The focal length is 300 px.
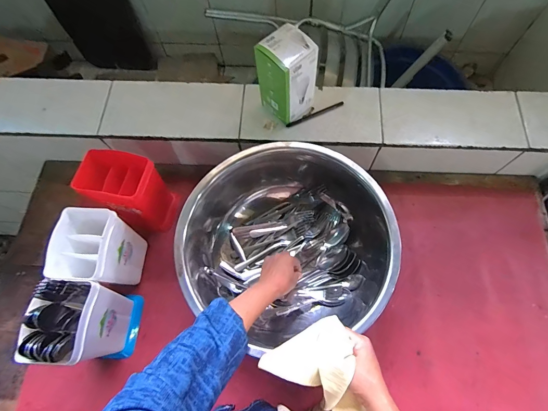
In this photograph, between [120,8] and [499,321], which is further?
[120,8]

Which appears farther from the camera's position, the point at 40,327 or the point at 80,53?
the point at 80,53

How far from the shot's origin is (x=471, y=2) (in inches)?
50.57

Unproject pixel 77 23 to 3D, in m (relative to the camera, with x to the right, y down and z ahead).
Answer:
(-0.949, -0.878, 1.566)

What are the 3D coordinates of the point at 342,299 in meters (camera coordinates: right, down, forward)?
(0.137, 0.186, 0.570)

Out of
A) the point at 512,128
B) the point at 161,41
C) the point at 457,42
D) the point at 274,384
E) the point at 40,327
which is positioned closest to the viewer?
the point at 40,327

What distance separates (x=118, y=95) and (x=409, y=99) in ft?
2.144

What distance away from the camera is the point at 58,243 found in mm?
531

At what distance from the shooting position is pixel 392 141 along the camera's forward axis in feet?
2.049

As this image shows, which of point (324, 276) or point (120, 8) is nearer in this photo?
point (324, 276)

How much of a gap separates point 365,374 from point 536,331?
0.430 metres

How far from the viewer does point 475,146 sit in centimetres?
60.9

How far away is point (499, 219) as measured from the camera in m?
0.607

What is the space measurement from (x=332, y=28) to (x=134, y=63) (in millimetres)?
1134

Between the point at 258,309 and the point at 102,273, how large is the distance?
0.266 meters

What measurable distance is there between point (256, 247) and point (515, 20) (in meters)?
1.681

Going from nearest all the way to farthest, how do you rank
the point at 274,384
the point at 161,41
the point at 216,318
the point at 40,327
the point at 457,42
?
the point at 216,318, the point at 40,327, the point at 274,384, the point at 457,42, the point at 161,41

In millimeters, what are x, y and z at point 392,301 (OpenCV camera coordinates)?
(248, 202, 597)

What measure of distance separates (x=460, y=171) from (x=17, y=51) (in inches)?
77.93

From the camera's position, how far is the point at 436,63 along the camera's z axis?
49.84 inches

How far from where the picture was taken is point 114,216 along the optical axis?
20.96 inches

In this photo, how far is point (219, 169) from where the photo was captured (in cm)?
57.5

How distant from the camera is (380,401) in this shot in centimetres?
34.8
